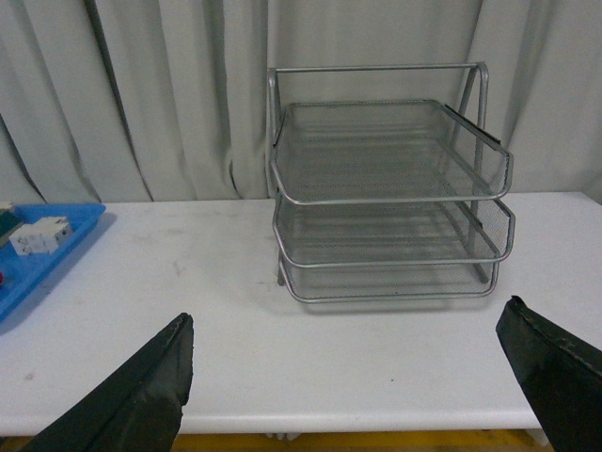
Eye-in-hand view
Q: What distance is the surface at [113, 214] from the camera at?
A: 0.734 m.
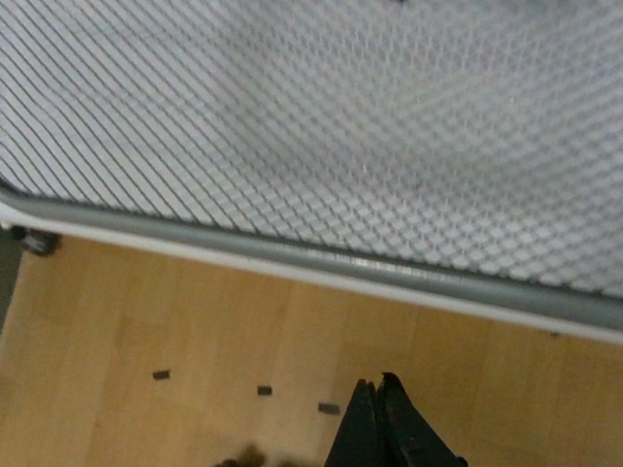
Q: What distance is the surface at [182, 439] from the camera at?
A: 0.972 m.
